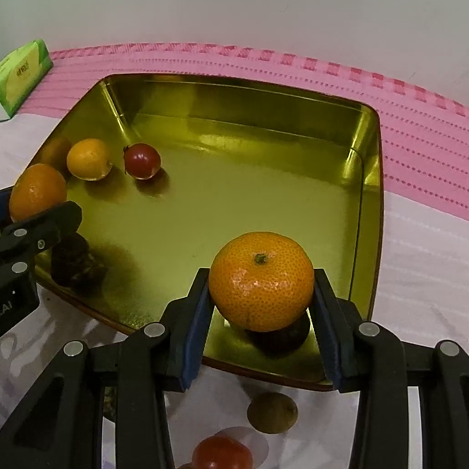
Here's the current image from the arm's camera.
How wide is the stemmed mandarin at (x=261, y=279), for grasping purposes? Answer in a sentence.
Answer: The breadth of the stemmed mandarin at (x=261, y=279) is about 40mm.
need distance the white cloth at (x=466, y=295) to the stemmed mandarin at (x=261, y=279)
Answer in a sentence.
Answer: Measured point to point, the white cloth at (x=466, y=295) and the stemmed mandarin at (x=261, y=279) are 163mm apart.
depth check: the stemmed mandarin at (x=261, y=279) vs the white cloth at (x=466, y=295), which is farther
Answer in a sentence.
Answer: Comparing the stemmed mandarin at (x=261, y=279) with the white cloth at (x=466, y=295), the object at greater depth is the white cloth.
what depth is the brownish round fruit at (x=273, y=412) at
Answer in a sentence.
Answer: Along the camera's viewing axis, the brownish round fruit at (x=273, y=412) is 109mm out.
